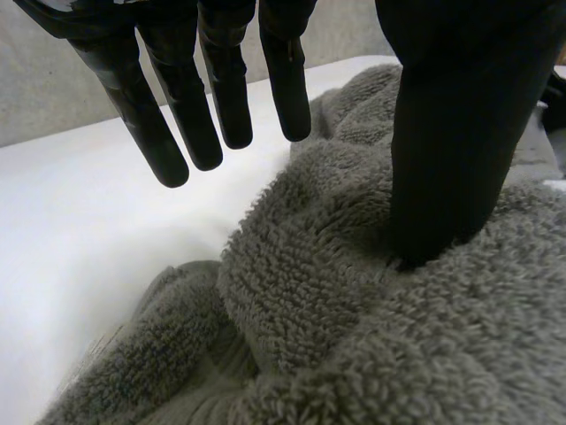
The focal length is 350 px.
Prompt: How far from the camera would you say the spot at (23,41) is?
Response: 49.4 cm

Prompt: Estimate depth: the spot at (362,50).
Response: 92.0 cm

Prompt: For this image, determine the depth of the spot at (66,160).
Response: 46.2 cm

Prompt: From this vantage point, how far off is the spot at (18,66)?
Response: 50.0 cm

Prompt: hey which is further back, the spot at (93,186) or the spot at (87,119)
Response: the spot at (87,119)

Prompt: What is the distance between the camera and the spot at (98,173)?
Response: 41.7 cm

Prompt: Please estimate how far the spot at (93,186) lies from the spot at (23,41).
Response: 28.7 cm

